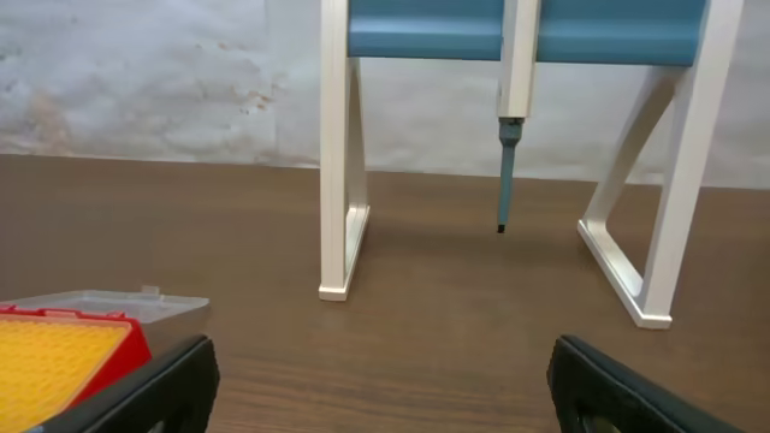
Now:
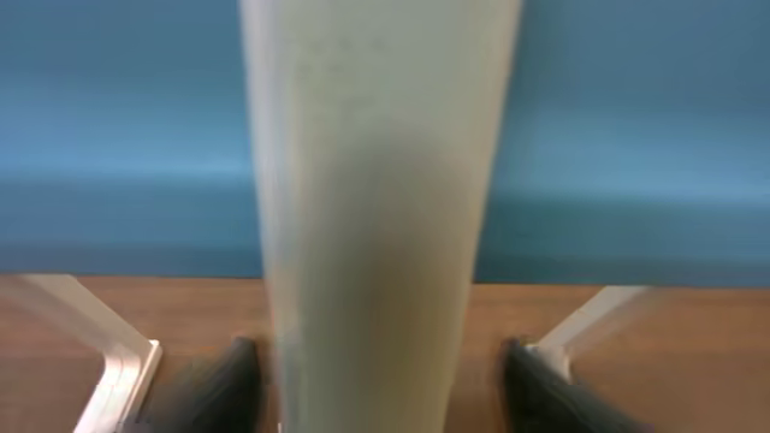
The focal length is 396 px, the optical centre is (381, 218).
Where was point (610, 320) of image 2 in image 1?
[624, 158]
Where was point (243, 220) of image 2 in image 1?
[499, 39]
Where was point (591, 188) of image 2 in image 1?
[580, 30]
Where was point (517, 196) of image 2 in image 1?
[562, 33]
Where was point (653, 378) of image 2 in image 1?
hidden
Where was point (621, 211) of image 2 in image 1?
[588, 36]
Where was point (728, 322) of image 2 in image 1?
[739, 227]
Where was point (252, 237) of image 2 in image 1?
[501, 43]
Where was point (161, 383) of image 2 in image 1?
[376, 223]
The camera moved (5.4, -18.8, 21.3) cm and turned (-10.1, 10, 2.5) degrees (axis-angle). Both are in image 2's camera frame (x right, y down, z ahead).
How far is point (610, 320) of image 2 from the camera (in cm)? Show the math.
Same point in image 1: (624, 158)
Lens distortion: small
With the camera's turn undone = (624, 158) rotated by (10.1, -10, -2.5) degrees = (541, 83)
Disparity in y = 83 - 320 = -237 px
Pixels from centre = 83 - 218 = -135 px
Depth = (focal length * move down - pixels from centre * move ahead) / disparity = (396 * (-18.8) - (-135) * 21.3) / (-237) = (-7444.8 - (-2875.5)) / (-237) = -4569.3 / (-237) = 19.3 cm
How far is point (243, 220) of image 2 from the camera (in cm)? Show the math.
Same point in image 1: (499, 39)
Lens distortion: small
With the camera's turn undone = (499, 39) rotated by (10.1, -10, -2.5) degrees = (425, -49)
Disparity in y = -49 - 220 = -269 px
Pixels from centre = -49 - 218 = -267 px
Depth = (focal length * move down - pixels from centre * move ahead) / disparity = (396 * (-18.8) - (-267) * 21.3) / (-269) = (-7444.8 - (-5687.1)) / (-269) = -1757.7 / (-269) = 6.5 cm
